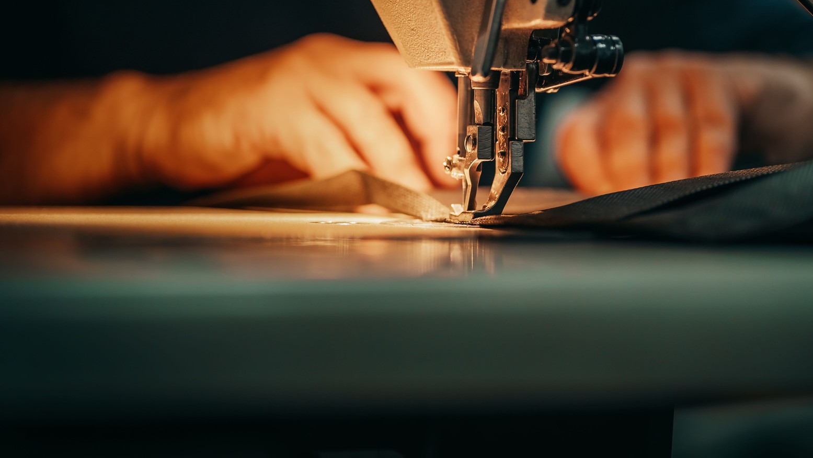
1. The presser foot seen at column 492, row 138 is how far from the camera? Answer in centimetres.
48.3 centimetres
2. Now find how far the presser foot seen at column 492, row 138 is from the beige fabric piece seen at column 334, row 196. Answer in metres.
0.090 metres
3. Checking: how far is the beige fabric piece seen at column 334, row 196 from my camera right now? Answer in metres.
0.542 metres
